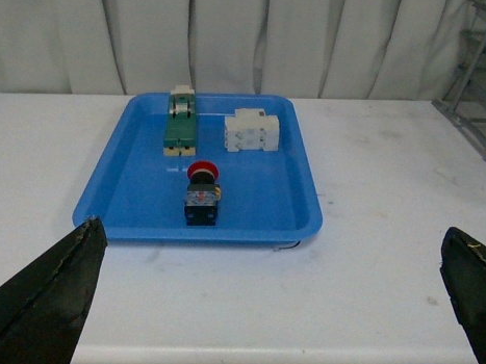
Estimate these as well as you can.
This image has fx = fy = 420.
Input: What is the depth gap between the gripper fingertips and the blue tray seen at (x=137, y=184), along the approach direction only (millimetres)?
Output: 347
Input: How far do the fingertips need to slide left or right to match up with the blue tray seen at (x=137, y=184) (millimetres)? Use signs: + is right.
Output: -123
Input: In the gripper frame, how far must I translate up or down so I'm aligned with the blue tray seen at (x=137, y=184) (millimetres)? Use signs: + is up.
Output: -246
